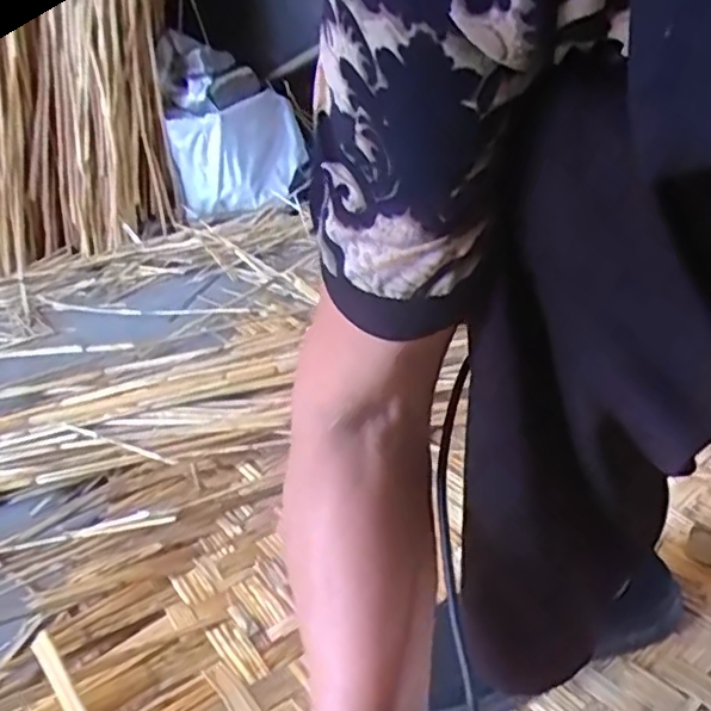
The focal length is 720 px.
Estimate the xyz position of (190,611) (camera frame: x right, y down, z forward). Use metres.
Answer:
(-0.141, 0.219, 0.613)

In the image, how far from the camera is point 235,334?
106.7 cm

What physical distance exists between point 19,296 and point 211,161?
1.483 ft

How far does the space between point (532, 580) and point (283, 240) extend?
1111 millimetres

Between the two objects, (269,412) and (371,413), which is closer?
(371,413)

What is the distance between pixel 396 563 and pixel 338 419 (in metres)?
0.07

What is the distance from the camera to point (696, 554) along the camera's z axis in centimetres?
60.8

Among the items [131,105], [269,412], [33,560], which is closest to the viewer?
[33,560]

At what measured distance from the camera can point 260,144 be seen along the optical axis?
1.46m

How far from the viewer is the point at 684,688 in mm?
515

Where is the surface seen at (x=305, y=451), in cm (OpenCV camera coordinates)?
(-2.3, 4.5, 33.5)

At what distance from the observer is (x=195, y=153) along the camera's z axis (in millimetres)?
1402

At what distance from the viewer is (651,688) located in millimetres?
520

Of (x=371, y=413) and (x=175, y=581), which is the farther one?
(x=175, y=581)

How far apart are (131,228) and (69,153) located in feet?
0.67

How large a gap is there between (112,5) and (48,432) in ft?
2.60

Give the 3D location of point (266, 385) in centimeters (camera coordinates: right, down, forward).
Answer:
(-11.0, 3.8, 88.6)

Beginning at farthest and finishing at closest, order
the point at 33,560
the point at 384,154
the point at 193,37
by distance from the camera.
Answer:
the point at 193,37 > the point at 33,560 > the point at 384,154

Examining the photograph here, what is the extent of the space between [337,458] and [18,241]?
1.20m

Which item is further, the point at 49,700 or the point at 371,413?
the point at 49,700

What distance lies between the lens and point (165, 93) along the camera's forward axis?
4.417ft

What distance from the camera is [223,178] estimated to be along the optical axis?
1439 millimetres

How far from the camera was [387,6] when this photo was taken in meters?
0.20
